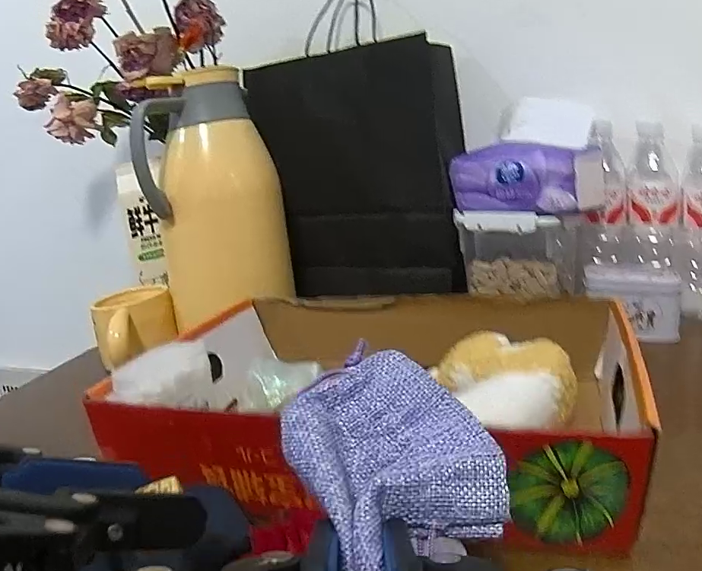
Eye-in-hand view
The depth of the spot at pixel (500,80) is 26 in.
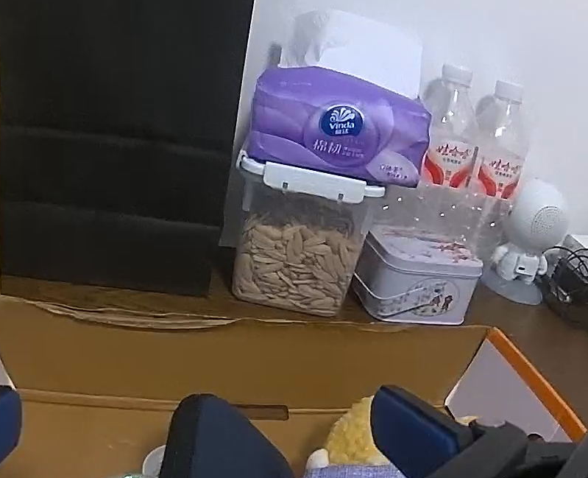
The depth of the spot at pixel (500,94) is 21 in.
